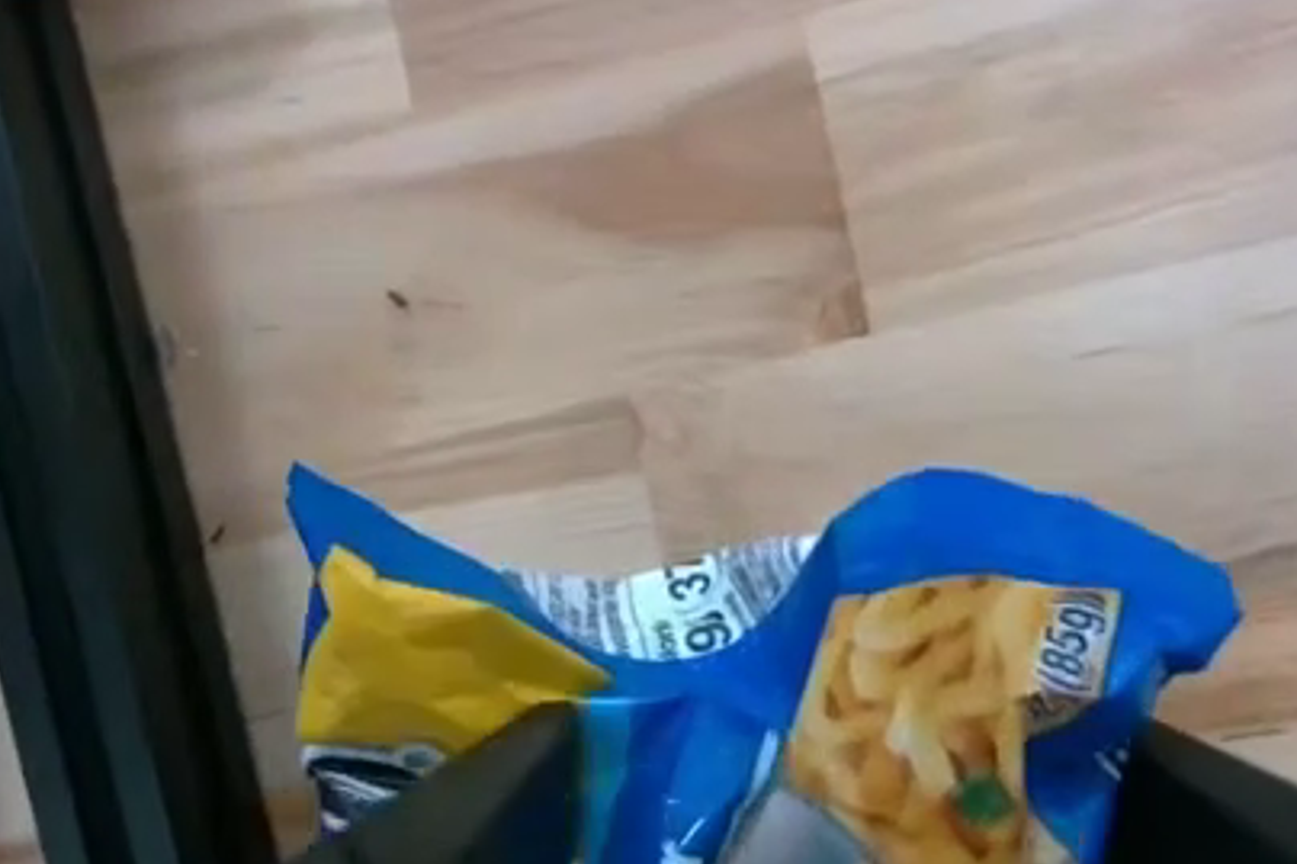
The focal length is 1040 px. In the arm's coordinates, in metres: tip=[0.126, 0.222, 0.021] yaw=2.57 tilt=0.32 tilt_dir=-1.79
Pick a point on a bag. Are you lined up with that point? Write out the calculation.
Bag: at (656, 746)
Spot straight below the gripper: (824, 741)
Gap right in the picture: about -0.014 m
Gap up in the picture: about 0.004 m
Picture right, in the arm's axes = (cos(yaw), sin(yaw)) = (cos(2.57), sin(2.57)) = (-0.841, 0.541)
Picture up, in the arm's axes = (-sin(yaw), cos(yaw)) = (-0.541, -0.841)
Move = gap right * picture right + gap up * picture up = -0.014 * (-0.841, 0.541) + 0.004 * (-0.541, -0.841) = (0.010, -0.011) m
Target = tip + move = (0.126, 0.222) + (0.010, -0.011) = (0.136, 0.211) m
Distance to move = sqrt(0.010^2 + (-0.011)^2) = 0.015 m
Lined up (within 0.02 m)? 0.015 < 0.02, so yes
